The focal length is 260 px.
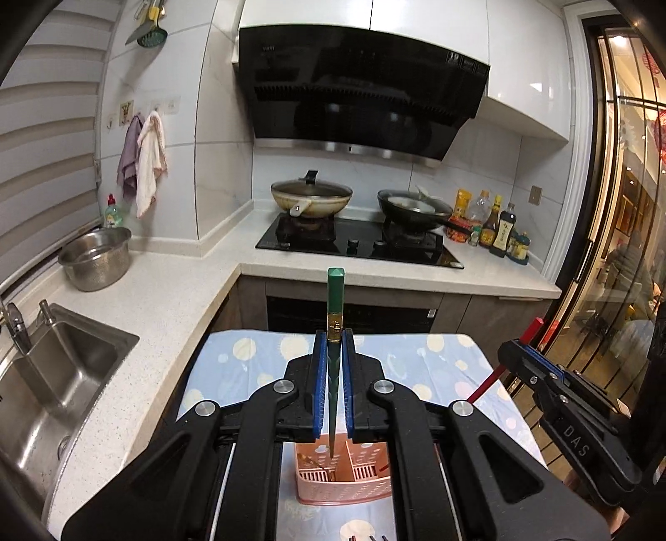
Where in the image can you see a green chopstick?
[334, 299]

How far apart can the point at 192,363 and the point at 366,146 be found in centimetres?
106.0

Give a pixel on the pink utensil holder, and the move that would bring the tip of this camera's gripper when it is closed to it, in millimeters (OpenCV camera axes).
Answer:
[344, 487], offset (11, 197, 69)

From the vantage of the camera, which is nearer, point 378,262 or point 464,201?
point 378,262

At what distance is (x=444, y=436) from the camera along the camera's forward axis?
0.193 ft

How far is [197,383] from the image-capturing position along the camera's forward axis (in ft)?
1.34

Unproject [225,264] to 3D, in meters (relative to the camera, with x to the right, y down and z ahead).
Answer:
(-0.323, -0.017, 0.716)

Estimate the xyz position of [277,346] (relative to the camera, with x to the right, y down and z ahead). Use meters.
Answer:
(-0.120, 0.164, 0.521)

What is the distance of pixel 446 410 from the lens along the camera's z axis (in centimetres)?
6.4

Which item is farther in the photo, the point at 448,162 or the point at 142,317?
the point at 448,162

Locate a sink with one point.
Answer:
[54,374]

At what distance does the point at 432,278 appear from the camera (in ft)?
2.56

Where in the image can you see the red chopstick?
(490, 382)

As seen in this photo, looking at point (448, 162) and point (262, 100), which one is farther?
point (448, 162)

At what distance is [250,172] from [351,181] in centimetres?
49.8

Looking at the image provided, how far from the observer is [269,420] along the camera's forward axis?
0.06 meters

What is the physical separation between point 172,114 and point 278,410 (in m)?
0.81

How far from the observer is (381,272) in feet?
2.55

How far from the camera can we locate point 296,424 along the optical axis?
0.06 m

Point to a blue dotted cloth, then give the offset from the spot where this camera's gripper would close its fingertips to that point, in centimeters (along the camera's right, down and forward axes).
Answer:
(421,366), offset (19.6, 18.1, 39.2)

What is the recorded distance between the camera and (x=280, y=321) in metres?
0.87

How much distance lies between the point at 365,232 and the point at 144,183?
855mm
